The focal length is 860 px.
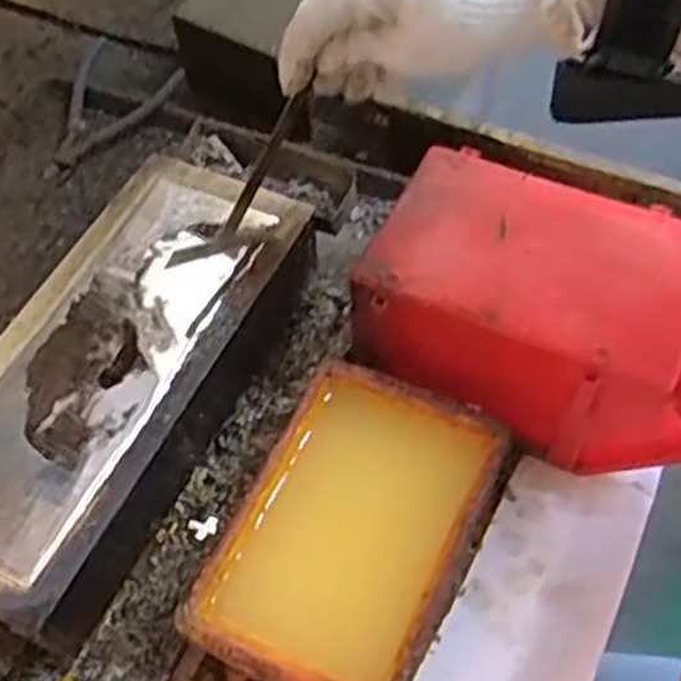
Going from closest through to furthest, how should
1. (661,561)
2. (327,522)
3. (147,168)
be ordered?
(327,522) < (147,168) < (661,561)

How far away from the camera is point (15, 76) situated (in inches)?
34.40

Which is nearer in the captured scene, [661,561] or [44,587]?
[44,587]

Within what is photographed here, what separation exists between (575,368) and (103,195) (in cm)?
44.3

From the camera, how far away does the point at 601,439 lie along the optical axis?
1.792ft

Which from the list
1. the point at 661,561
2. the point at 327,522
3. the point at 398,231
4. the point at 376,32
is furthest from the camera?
the point at 661,561

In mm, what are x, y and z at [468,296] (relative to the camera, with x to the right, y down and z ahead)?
(79, -27, 532)

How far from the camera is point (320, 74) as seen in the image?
47.8 centimetres

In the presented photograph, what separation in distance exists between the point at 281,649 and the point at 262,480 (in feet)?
0.339

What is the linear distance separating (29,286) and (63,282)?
0.110 m

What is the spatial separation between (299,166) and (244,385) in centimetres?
17.2

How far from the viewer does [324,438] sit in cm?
53.4

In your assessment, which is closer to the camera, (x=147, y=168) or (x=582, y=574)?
(x=582, y=574)

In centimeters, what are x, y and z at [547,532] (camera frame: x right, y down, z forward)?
(13.7, 12.7, 56.4)

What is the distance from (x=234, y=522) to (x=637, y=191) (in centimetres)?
40.2

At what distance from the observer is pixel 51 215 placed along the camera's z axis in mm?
735

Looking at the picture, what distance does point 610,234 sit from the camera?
55.6cm

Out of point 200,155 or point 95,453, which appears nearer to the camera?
point 95,453

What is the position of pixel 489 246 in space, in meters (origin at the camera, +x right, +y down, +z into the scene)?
(0.096, -0.060, 0.557)

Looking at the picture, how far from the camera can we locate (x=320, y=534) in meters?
0.503

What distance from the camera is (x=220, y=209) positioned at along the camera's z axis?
62.2 cm

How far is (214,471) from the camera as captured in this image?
0.592m

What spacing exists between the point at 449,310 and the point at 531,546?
0.166m
